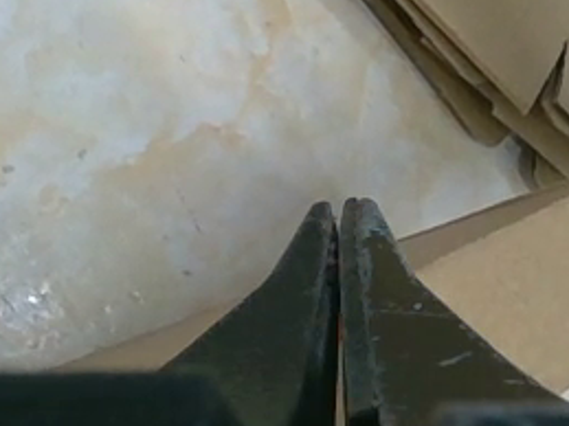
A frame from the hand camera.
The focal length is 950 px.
camera depth of the surface at [482, 146]	14.7 inches.
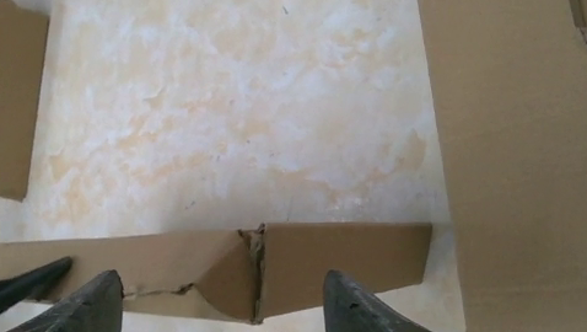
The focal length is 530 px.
camera depth of the surface at [542, 177]	8.4 inches.
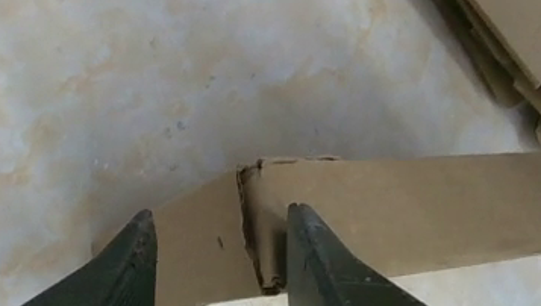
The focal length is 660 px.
camera depth of the surface at [255, 109]	12.3 inches.
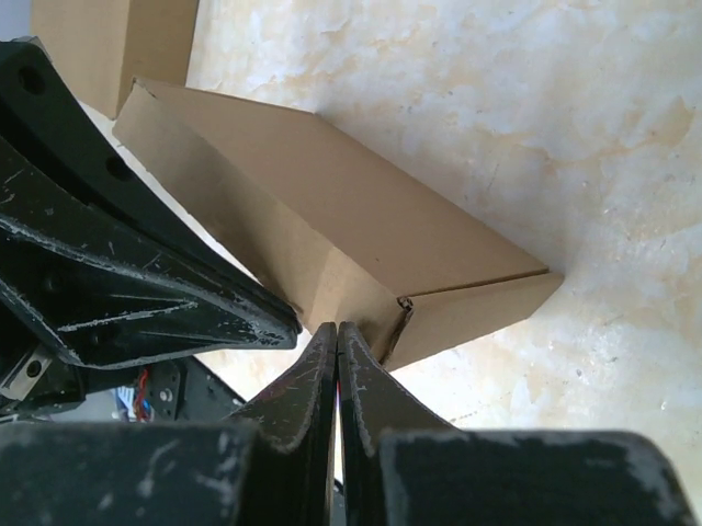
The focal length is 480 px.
camera depth of the surface at [472, 388]	10.7 inches.
